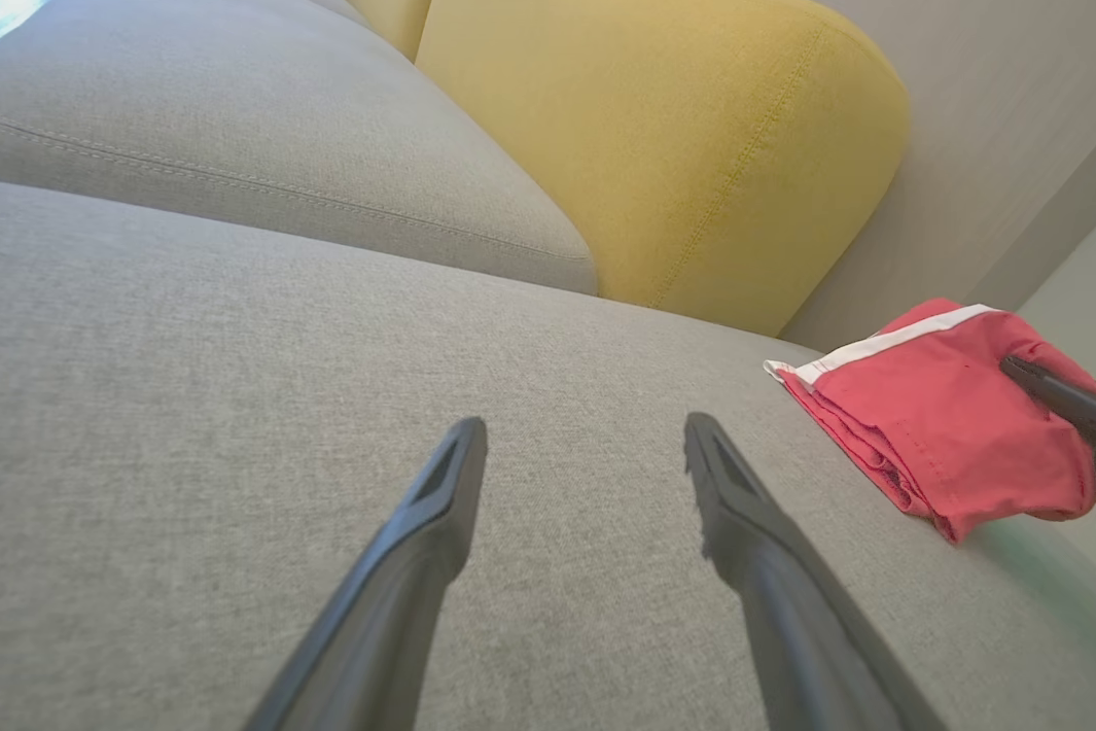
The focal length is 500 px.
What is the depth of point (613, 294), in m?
0.653
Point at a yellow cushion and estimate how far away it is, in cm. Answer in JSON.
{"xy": [664, 150], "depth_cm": 58.7}
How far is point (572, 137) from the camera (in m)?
0.721
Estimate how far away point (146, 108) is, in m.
0.338
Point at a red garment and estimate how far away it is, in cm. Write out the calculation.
Position in the image: (931, 427)
Endpoints: (885, 327), (1068, 519)
Apparent span = √((1068 − 885)² + (519 − 327)²) = 265 px
Actual span ≈ 15.9 cm
Depth = focal length × actual span ÷ apparent span = 500 × 15.9 ÷ 265 = 30.0 cm
